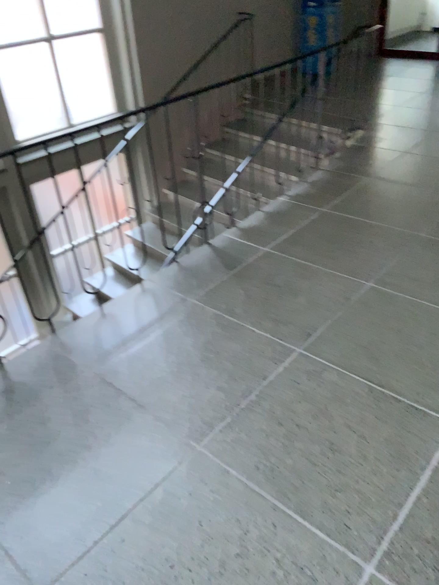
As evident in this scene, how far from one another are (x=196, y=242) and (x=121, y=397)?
1347 millimetres

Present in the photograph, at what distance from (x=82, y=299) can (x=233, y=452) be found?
1.28m

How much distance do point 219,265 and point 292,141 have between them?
1.27 metres

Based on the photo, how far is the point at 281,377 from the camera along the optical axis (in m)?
2.11

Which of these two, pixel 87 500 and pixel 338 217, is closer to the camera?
pixel 87 500

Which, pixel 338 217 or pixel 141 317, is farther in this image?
pixel 338 217

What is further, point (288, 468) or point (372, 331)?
point (372, 331)

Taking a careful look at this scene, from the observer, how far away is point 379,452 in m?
1.75

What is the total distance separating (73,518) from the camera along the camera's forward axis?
1.61 meters

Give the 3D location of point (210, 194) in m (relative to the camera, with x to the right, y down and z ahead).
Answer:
(-0.05, -0.57, 3.00)

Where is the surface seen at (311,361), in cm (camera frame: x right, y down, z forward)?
(41, 33, 217)

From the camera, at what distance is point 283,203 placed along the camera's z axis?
3572 mm

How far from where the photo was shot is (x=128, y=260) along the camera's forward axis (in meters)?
2.69

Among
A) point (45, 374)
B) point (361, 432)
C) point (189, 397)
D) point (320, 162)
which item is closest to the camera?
point (361, 432)

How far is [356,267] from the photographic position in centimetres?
279

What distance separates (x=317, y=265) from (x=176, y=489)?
160 cm

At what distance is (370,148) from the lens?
4438 millimetres

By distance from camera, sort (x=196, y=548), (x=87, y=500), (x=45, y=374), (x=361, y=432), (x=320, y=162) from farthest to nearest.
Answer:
(x=320, y=162) → (x=45, y=374) → (x=361, y=432) → (x=87, y=500) → (x=196, y=548)

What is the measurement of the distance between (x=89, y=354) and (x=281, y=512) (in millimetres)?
1170

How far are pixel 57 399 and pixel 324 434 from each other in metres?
1.12

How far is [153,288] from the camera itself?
2.76 metres

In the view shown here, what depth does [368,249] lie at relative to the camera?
295 cm

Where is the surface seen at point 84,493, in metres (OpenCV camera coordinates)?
(-0.46, 0.72, 1.69)
